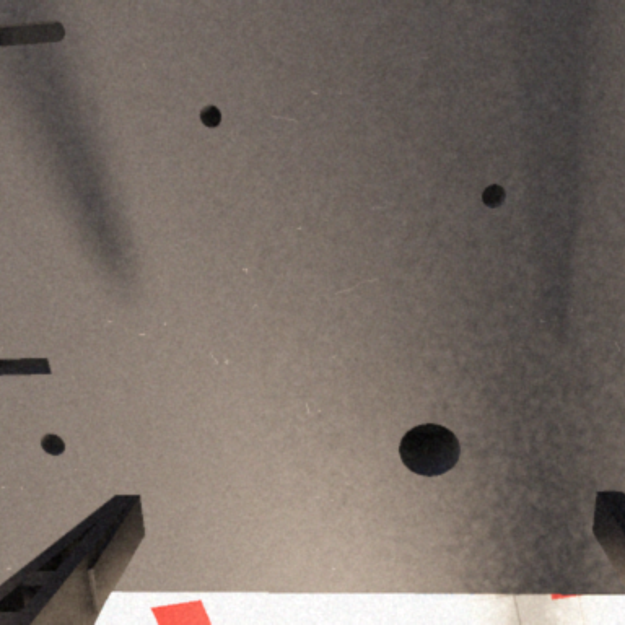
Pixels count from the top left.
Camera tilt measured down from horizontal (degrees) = 69
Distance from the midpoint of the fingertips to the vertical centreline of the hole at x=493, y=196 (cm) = 7
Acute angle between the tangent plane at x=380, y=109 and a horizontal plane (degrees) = 0
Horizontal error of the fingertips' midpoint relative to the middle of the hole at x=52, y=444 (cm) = 9
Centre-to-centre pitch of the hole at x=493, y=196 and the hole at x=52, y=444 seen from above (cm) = 13
